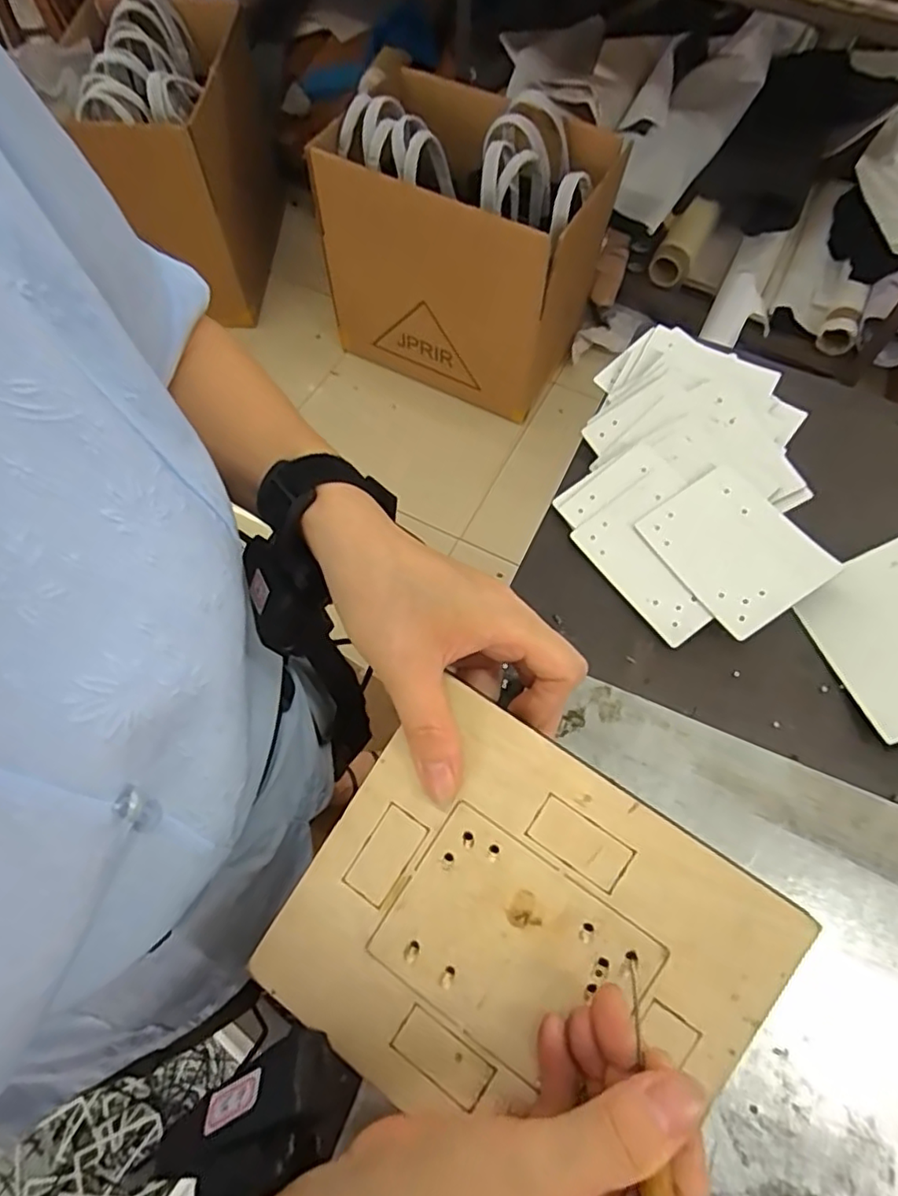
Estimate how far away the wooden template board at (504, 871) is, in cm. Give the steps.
Edge pixels: (330, 830), (725, 1087)
Real size: about 19.4 cm
Apparent size = sqrt((725 - 330)^2 + (1087 - 830)^2) = 471 px
Focal length: about 630 px
Distance from the camera = focal length * real size / apparent size = 630 * 19.4 / 471 = 25.9 cm
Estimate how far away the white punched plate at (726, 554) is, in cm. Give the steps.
Edge pixels: (682, 490), (790, 609)
Real size: about 10.2 cm
Apparent size = sqrt((790 - 682)^2 + (609 - 490)^2) = 161 px
Distance from the camera = focal length * real size / apparent size = 630 * 10.2 / 161 = 39.9 cm
